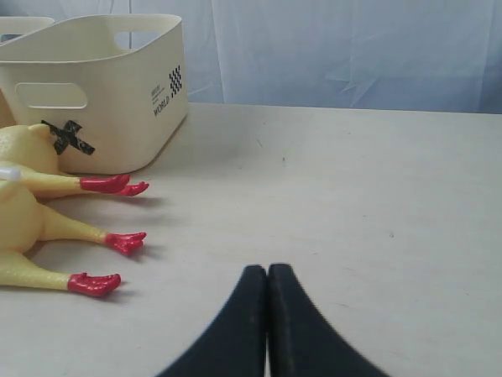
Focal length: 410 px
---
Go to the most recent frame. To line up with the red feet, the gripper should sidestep left.
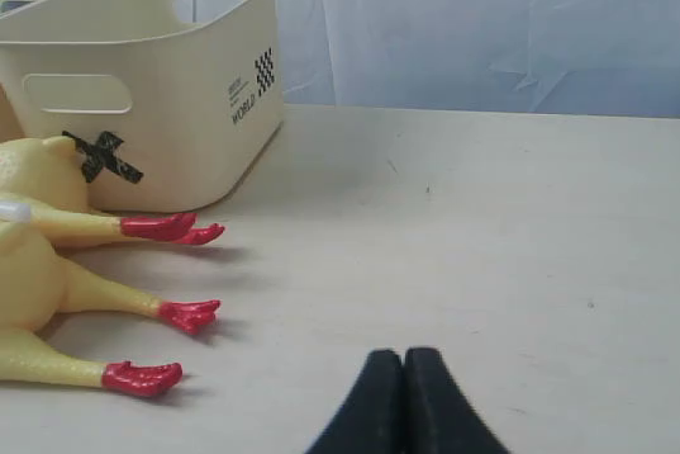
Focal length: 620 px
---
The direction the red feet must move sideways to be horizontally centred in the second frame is right.
